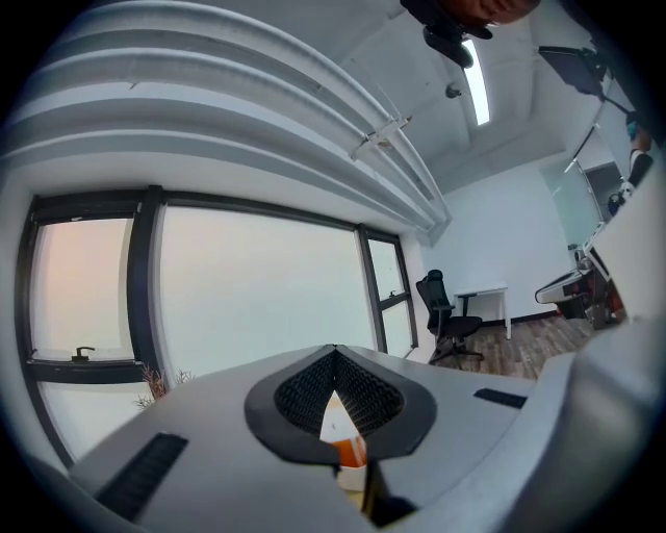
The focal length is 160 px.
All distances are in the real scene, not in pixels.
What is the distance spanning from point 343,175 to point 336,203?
10.06 inches

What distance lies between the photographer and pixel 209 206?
2.428 ft

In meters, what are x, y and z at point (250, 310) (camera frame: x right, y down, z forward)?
(-0.459, 0.242, 0.810)

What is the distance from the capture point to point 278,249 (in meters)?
1.008

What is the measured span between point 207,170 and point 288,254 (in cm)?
68.7

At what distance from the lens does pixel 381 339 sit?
1427 millimetres

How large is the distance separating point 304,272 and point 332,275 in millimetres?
268

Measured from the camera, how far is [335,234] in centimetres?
140.3

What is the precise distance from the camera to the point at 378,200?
1.427m

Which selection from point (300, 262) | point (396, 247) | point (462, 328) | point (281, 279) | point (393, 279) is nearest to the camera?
point (281, 279)

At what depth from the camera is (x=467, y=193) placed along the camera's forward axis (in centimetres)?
211.4

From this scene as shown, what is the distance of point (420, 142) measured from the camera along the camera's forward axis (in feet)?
6.611

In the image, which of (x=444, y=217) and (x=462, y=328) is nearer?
(x=462, y=328)

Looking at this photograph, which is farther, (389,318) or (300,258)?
(389,318)

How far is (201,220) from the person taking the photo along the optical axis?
71.2 centimetres

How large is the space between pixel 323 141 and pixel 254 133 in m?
0.399

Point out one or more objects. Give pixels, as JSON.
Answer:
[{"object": "orange pack", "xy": [349, 451]}]

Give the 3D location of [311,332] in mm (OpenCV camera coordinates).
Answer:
(-140, 452, 1042)
